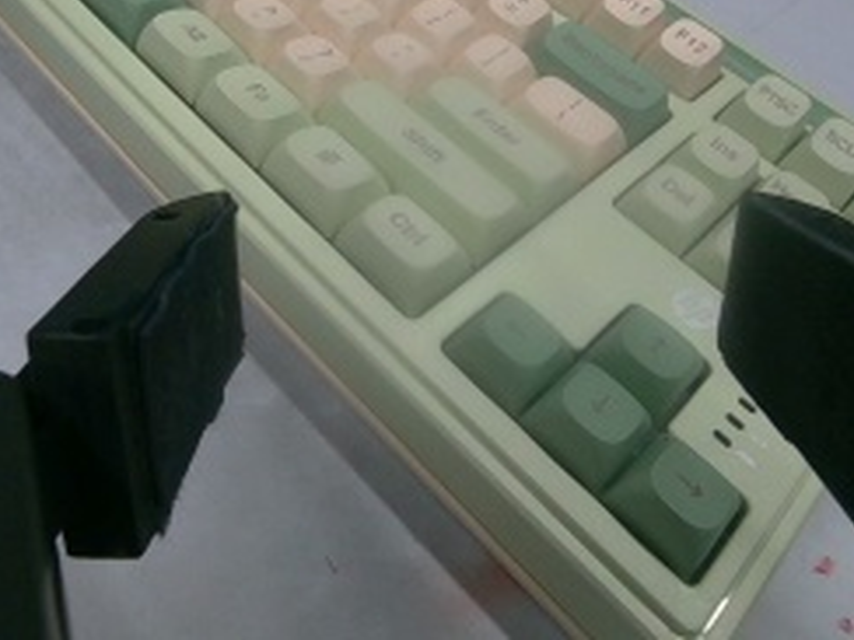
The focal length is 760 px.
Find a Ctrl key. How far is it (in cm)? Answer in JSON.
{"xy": [393, 243], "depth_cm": 14.6}
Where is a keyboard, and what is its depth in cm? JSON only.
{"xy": [337, 40], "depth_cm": 18.6}
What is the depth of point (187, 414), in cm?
8.0
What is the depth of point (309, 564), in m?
0.13
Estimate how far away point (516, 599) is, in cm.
13.6
